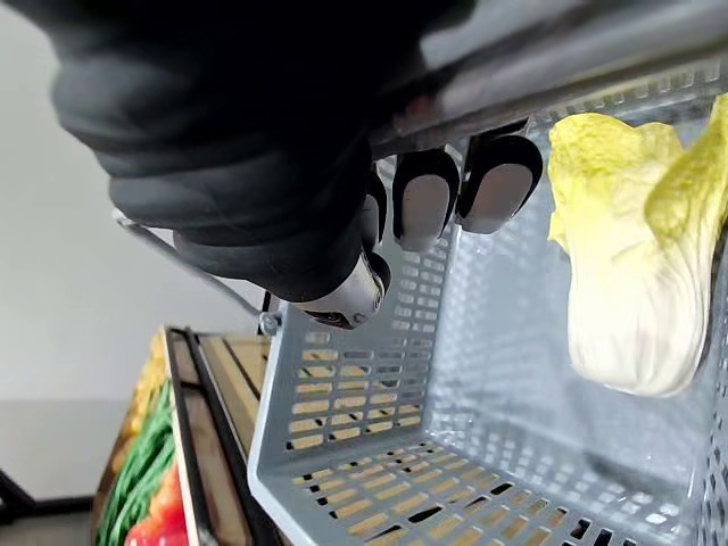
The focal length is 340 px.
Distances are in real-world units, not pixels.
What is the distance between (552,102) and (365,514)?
25.2 cm

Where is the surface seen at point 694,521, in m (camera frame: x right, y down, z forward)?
(0.206, 0.144, 0.198)

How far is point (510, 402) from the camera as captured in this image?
11.52 inches

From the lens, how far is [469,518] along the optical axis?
0.235 meters

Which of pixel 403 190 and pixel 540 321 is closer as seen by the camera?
pixel 403 190

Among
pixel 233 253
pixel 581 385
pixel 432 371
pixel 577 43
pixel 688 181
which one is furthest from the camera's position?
pixel 432 371

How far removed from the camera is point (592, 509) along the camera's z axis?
9.28 inches

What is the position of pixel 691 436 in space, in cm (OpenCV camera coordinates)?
(20.8, 9.5, 20.7)

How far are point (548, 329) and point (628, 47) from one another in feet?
0.892

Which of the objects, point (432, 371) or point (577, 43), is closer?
point (577, 43)

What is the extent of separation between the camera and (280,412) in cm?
26.9

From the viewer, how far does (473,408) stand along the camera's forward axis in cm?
31.3

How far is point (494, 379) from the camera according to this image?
0.305 metres

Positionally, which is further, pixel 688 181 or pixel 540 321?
pixel 540 321

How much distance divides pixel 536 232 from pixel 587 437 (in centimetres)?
16.7

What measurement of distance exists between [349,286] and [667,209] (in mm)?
200

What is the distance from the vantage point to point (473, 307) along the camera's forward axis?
0.332 metres

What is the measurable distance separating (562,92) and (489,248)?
0.301m

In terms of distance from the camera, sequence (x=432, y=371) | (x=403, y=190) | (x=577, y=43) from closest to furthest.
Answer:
(x=577, y=43)
(x=403, y=190)
(x=432, y=371)

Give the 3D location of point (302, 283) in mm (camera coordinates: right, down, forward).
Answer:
(-13, 0, 85)

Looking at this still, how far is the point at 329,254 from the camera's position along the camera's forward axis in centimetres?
7.7

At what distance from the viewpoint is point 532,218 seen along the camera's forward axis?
0.307 m

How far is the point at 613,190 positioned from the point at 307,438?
279 mm
